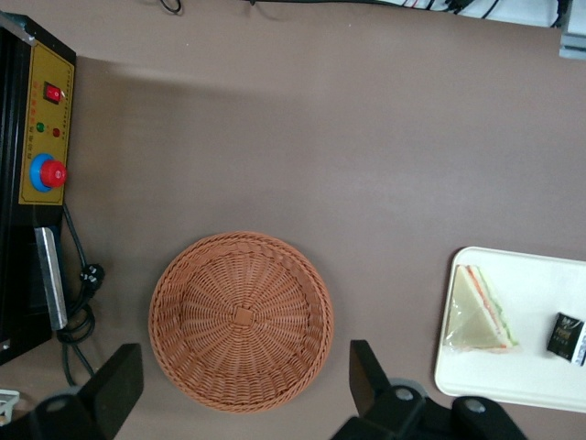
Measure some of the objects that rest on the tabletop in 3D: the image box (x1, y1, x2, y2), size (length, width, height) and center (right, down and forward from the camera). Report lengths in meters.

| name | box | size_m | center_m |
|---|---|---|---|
| brown wicker basket | [149, 232, 333, 412] | [0.285, 0.281, 0.055] | [-0.082, 0.163, 0.589] |

